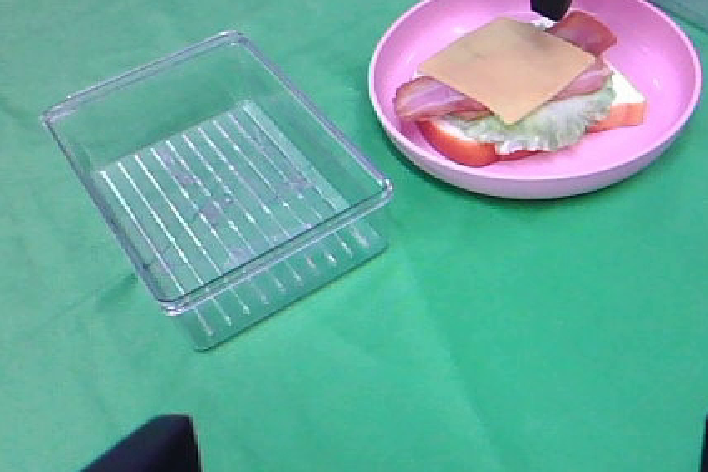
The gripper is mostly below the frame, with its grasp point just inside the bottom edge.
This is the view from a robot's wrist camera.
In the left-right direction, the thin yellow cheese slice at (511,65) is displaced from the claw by 1.8 inches right.
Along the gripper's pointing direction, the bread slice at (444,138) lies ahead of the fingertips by 15.5 inches.
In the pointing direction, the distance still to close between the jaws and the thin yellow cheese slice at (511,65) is 16.4 inches.
